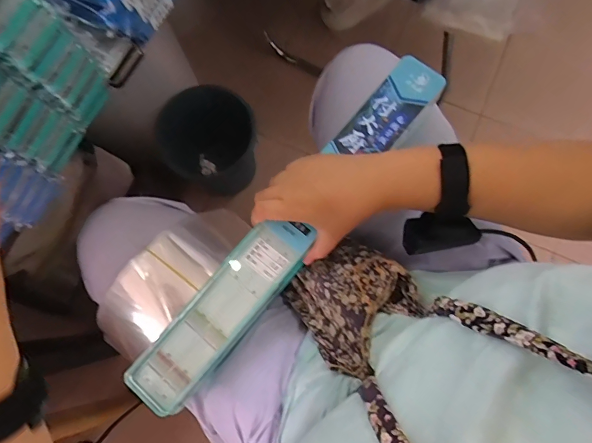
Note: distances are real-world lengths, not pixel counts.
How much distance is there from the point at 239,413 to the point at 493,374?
27.7 cm

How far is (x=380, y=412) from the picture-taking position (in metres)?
0.24

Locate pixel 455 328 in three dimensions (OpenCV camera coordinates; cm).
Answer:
(9.7, 6.6, 24.9)

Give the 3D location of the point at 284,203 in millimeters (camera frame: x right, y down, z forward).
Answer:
(-11, -17, 387)

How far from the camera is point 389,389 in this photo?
0.25m

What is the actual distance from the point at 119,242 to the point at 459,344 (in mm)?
397

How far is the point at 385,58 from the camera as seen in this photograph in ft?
1.77

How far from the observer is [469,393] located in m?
0.21

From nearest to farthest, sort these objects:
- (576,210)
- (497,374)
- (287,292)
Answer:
(497,374)
(576,210)
(287,292)

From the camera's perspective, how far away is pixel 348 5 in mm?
1025

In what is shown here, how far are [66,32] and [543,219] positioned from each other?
453 millimetres

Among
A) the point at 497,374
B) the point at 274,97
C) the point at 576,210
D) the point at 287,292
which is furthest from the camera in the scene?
the point at 274,97

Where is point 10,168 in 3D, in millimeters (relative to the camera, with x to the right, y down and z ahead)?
(-260, -49, 370)

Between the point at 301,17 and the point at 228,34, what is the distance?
0.21 meters

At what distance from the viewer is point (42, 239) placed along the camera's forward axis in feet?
2.90

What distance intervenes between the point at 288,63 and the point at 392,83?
0.77 m

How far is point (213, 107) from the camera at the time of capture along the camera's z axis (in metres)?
1.05

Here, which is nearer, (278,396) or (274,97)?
(278,396)

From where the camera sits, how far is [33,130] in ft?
1.24

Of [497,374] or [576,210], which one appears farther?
[576,210]

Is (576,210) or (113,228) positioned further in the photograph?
(113,228)

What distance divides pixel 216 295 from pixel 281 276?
0.07m

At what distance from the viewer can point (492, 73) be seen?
0.99 m
